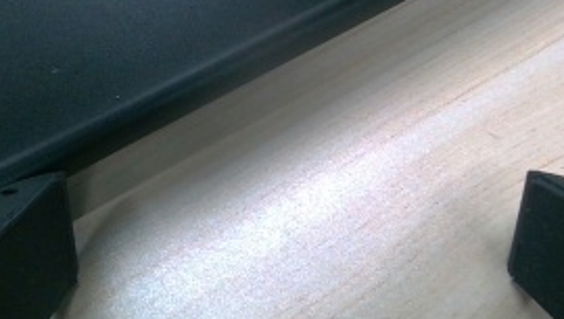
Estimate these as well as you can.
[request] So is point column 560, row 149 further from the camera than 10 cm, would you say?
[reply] yes
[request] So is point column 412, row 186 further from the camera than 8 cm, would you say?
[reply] yes
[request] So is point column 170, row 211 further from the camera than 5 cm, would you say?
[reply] yes
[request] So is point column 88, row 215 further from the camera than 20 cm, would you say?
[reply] no
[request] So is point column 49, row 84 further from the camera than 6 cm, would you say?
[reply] yes
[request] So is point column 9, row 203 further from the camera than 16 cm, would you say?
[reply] no
